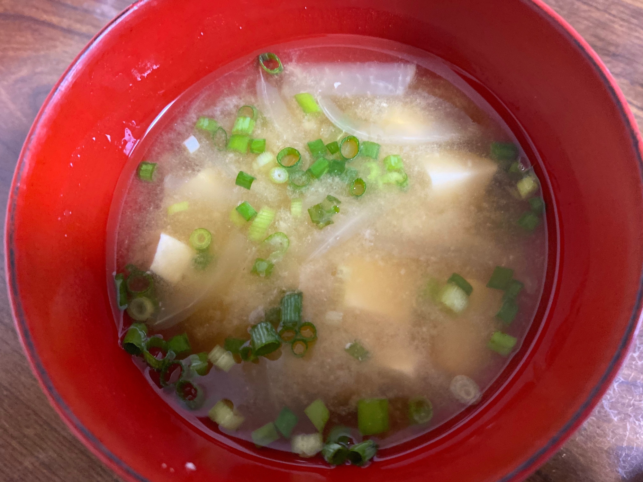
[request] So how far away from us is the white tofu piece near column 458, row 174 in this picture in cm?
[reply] It's 11.0 centimetres away.
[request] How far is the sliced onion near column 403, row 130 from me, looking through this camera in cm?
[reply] Somewhere near 11.3 centimetres.
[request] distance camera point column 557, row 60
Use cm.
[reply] The camera is 9.4 centimetres from point column 557, row 60.
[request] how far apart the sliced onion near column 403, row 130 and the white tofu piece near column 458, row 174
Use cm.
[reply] 1.5 centimetres or so.
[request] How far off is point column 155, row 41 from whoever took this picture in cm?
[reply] About 10.1 centimetres.
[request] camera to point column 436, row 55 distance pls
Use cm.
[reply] Roughly 11.5 centimetres from the viewpoint.
